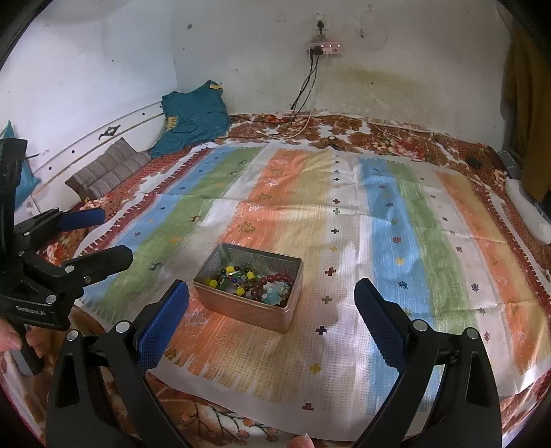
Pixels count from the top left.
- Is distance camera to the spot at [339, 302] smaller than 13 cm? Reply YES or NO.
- NO
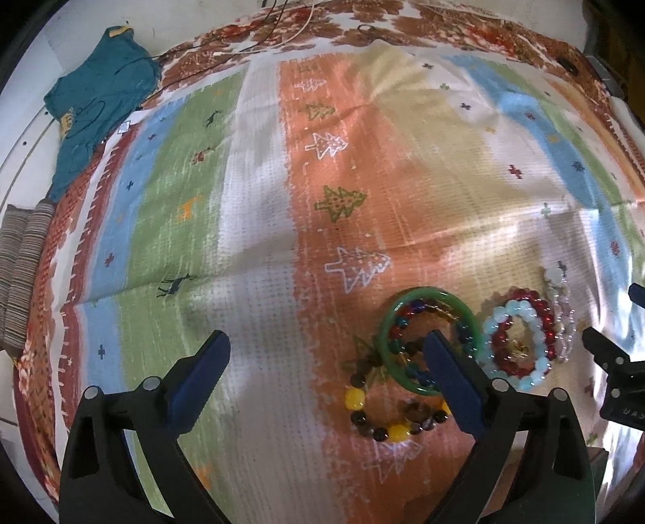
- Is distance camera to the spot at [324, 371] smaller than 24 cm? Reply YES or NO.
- YES
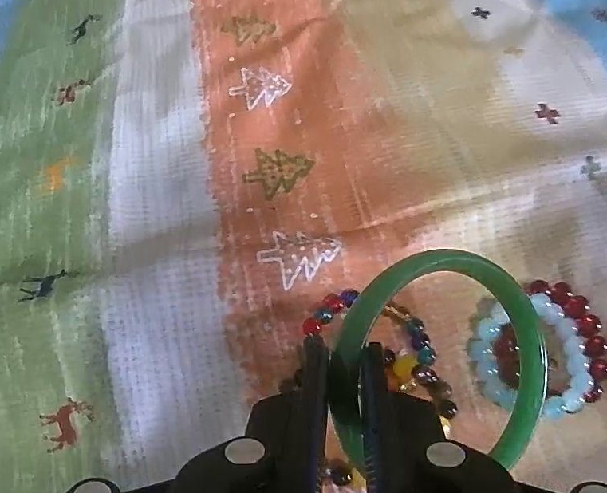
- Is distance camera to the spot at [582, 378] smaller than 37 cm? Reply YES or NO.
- YES
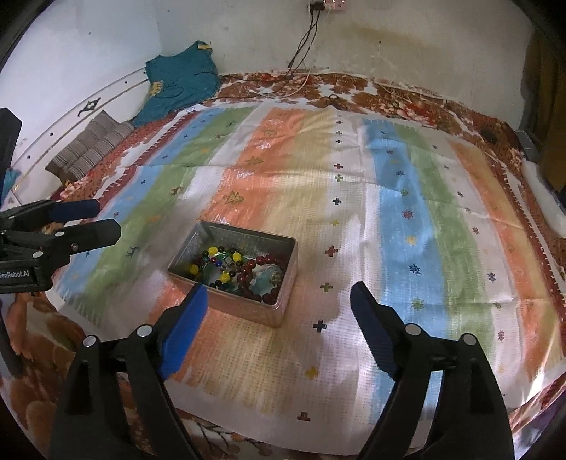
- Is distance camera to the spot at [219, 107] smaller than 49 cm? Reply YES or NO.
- NO
